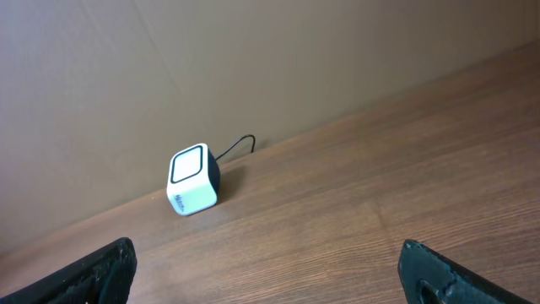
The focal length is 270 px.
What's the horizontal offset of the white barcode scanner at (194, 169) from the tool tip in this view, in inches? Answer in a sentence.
The left-right offset of the white barcode scanner at (194, 169) with respect to the end effector is 5.6 inches to the left.
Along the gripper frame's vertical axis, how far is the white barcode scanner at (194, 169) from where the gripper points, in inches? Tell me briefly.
It's 7.0 inches down in the gripper's frame.
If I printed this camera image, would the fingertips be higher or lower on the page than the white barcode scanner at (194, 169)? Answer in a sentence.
The fingertips are lower in the camera image.
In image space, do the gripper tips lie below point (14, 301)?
No.
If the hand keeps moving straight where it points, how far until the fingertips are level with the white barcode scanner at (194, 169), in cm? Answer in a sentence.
Moving straight along its axis, the tool tip reaches the level of the white barcode scanner at (194, 169) after 38.7 centimetres.
